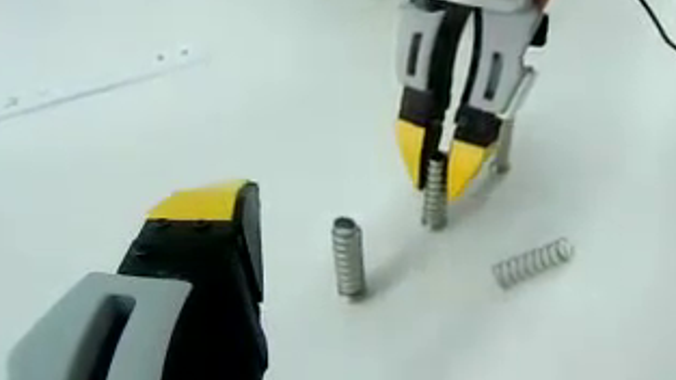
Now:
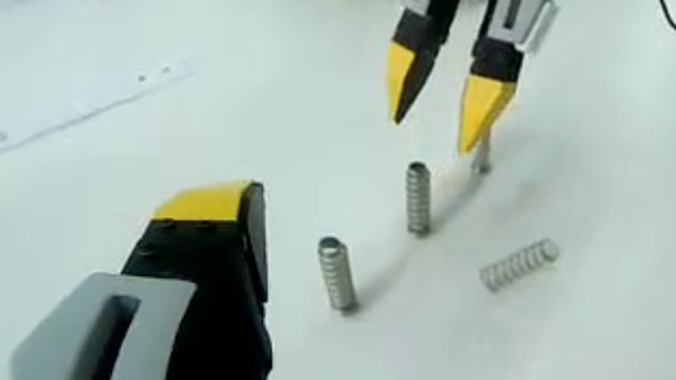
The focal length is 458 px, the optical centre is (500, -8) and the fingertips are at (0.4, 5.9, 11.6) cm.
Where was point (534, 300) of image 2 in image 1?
[544, 297]
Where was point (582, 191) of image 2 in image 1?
[596, 194]
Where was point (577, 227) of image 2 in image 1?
[590, 229]
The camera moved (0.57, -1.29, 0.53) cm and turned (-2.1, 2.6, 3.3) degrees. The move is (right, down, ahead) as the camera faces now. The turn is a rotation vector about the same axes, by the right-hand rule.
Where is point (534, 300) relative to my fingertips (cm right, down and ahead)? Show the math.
In image 1: (544, 297)
Lens distortion: too large to triangulate
Depth by eye: about 23.0 cm
Right of the camera: about 2.0 cm
Down from the camera: about 18.6 cm
Offset = (right, down, depth) - fingertips = (2.0, 18.6, 23.0) - (0.4, 5.9, 11.6) = (1.6, 12.7, 11.4) cm
Between the fingers? no
